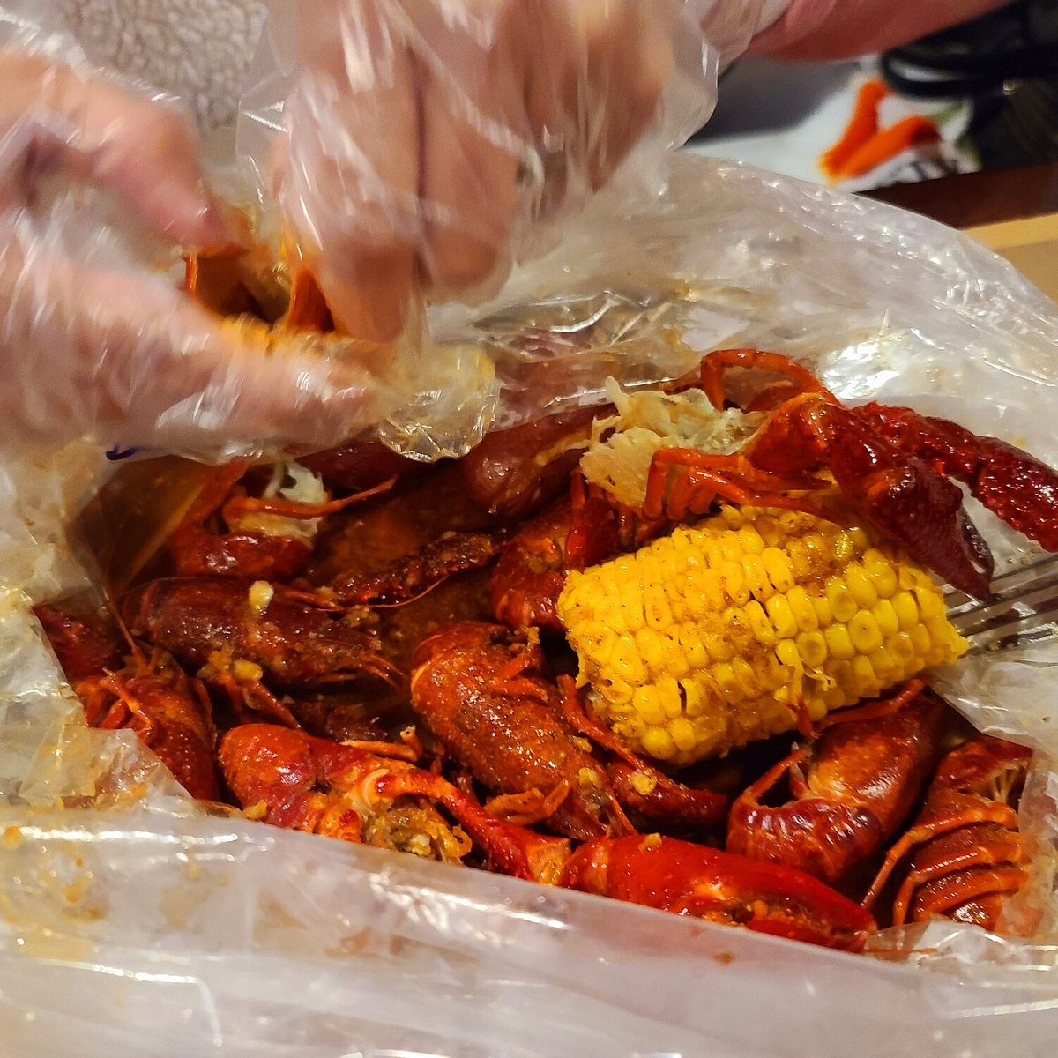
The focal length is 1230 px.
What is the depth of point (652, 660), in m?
0.241
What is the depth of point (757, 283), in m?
0.281
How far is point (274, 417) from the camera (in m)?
0.196
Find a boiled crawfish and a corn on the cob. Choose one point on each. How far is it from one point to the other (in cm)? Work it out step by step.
Boiled crawfish: pixel (520, 851), depth ≈ 24.2 cm
Corn on the cob: pixel (749, 630), depth ≈ 23.6 cm
Offset across the image ≈ 6.2 cm
Depth offset = 24.2 − 23.6 = 0.6 cm
Distance = √(offset across the image² + depth offset²) = √(6.2² + 0.6²) = 6.2 cm
